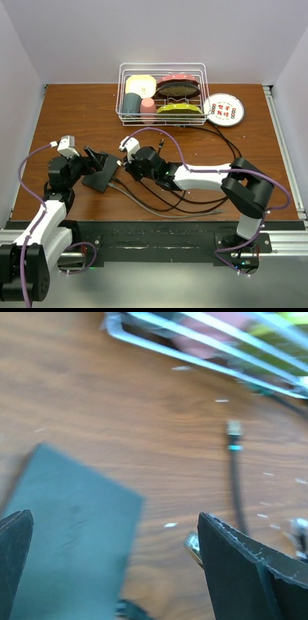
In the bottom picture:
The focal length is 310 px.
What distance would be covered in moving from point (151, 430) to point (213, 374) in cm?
16.3

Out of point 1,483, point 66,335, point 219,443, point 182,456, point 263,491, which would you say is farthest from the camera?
point 263,491

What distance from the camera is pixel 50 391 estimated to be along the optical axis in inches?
10.47

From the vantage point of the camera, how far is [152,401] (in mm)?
340

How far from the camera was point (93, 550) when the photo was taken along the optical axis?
0.22 metres

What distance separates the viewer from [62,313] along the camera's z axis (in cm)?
30.4

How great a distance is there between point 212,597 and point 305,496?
40.0cm

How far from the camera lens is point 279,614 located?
7.3 centimetres

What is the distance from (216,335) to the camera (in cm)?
35.3

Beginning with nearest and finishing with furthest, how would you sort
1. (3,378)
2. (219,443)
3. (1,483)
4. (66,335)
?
1. (1,483)
2. (3,378)
3. (66,335)
4. (219,443)

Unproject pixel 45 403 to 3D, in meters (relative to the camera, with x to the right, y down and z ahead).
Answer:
(-0.094, -0.054, 0.259)

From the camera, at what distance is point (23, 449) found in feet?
0.77

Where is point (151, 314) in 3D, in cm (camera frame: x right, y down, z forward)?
(-0.3, -15.2, 30.7)

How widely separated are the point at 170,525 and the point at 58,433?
0.449 ft

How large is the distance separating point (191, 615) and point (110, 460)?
6.32 inches

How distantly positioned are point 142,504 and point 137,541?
0.124 feet

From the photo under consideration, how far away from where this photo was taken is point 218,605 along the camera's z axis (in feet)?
0.39

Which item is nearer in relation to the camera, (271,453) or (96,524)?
(96,524)

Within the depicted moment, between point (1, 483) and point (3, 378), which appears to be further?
point (3, 378)

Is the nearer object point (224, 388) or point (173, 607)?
point (173, 607)

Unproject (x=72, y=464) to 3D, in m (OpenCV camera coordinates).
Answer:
(-0.062, -0.001, 0.228)

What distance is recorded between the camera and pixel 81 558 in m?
0.21

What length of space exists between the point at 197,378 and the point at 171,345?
0.179 feet
